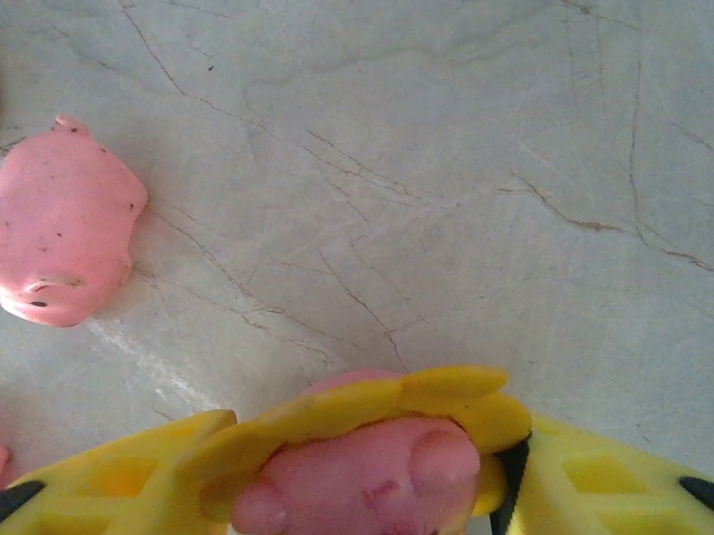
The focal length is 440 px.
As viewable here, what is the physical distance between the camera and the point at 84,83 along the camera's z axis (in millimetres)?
121

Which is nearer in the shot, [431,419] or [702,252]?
[431,419]

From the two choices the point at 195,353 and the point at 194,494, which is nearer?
the point at 194,494

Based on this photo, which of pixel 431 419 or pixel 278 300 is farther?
pixel 278 300

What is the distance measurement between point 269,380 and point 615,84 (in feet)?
0.374

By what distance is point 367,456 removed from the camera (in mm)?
62

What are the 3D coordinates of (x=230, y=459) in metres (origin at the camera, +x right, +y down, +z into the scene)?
(-0.019, 0.030, 0.069)

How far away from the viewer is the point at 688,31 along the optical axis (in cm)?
10.5

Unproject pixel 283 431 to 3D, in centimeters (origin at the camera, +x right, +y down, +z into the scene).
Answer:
(-1.0, 2.5, 6.7)

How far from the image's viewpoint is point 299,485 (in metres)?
0.064

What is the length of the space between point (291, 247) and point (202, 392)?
4.5cm

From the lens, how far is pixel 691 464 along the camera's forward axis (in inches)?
4.05

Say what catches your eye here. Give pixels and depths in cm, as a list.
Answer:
- pink pig (374, 485): 6.0 cm

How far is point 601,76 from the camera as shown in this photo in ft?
0.351

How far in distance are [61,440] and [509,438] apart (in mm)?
117

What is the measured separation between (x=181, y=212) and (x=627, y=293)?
0.115 metres

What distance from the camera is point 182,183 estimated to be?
0.117 meters

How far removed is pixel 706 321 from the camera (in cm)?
10.3
